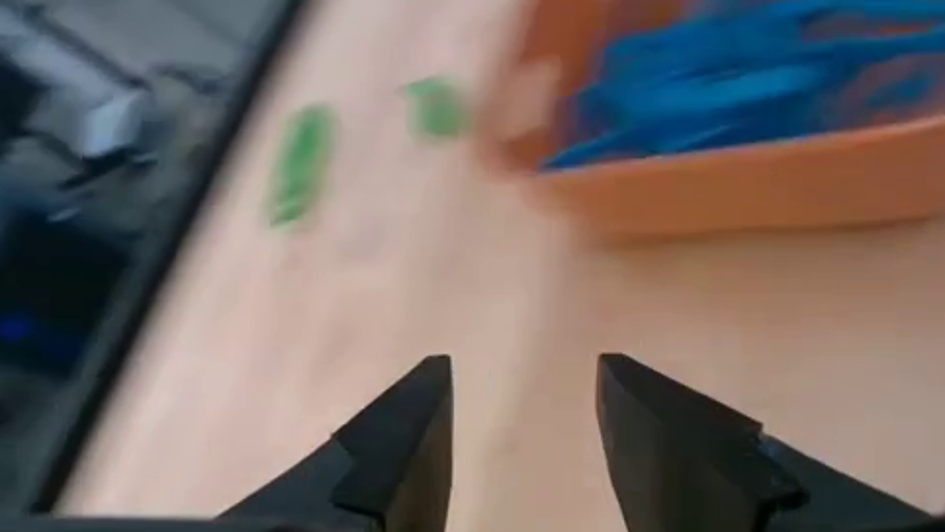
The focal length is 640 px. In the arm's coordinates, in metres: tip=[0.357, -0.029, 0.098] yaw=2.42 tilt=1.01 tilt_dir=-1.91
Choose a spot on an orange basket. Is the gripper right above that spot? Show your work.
Orange basket: at (771, 100)
Where the gripper would land: (685, 509)
Error right in the image ≈ 0.056 m
Error up in the image ≈ 0.108 m
Image right, in the arm's axes = (cos(yaw), sin(yaw)) = (cos(2.42), sin(2.42)) = (-0.751, 0.661)
Image up, in the arm's axes = (-sin(yaw), cos(yaw)) = (-0.661, -0.751)
Move = error right * image right + error up * image up = 0.056 * (-0.751, 0.661) + 0.108 * (-0.661, -0.751) = (-0.113, -0.044) m
Target = tip + move = (0.357, -0.029) + (-0.113, -0.044) = (0.244, -0.073) m
Length of the move = sqrt((-0.113)^2 + (-0.044)^2) = 0.121 m
Lined up (within 0.02 m)? 0.121 >= 0.02, so no
